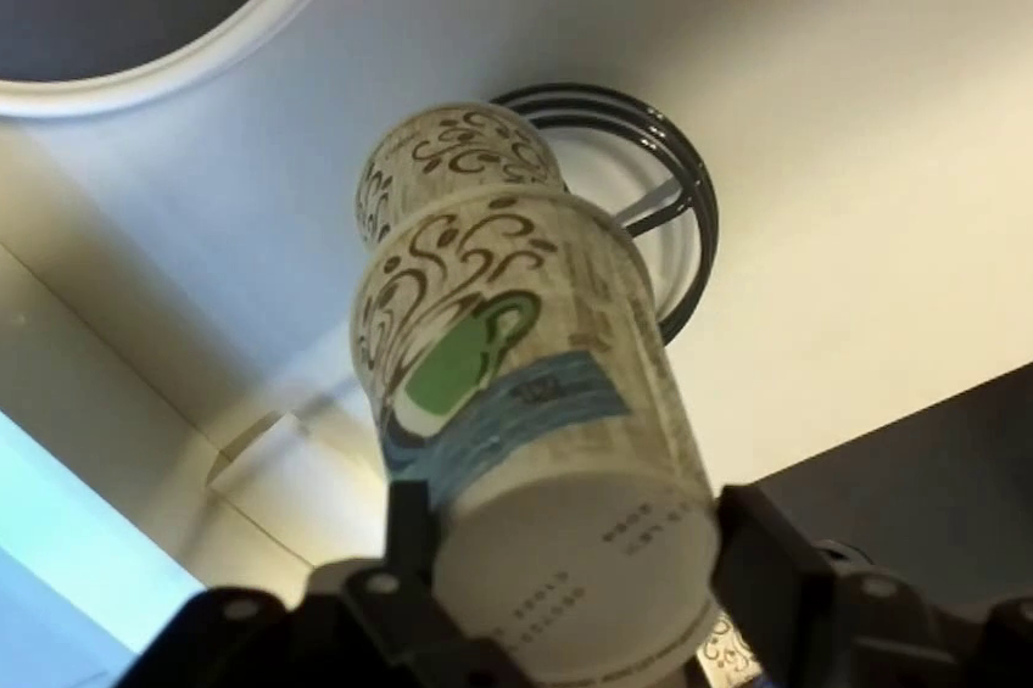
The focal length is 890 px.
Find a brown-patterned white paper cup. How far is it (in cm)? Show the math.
Pixel: (507, 345)
Opposite edges: (414, 479), (680, 401)
Apparent size = √((680 − 414)² + (479 − 401)²) = 277 px
Physical size ≈ 5.3 cm
Distance from the camera = focal length × physical size / apparent size = 890 × 5.3 / 277 = 17.0 cm
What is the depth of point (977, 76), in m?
0.411
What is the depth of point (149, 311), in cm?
56.9
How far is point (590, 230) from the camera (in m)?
0.203
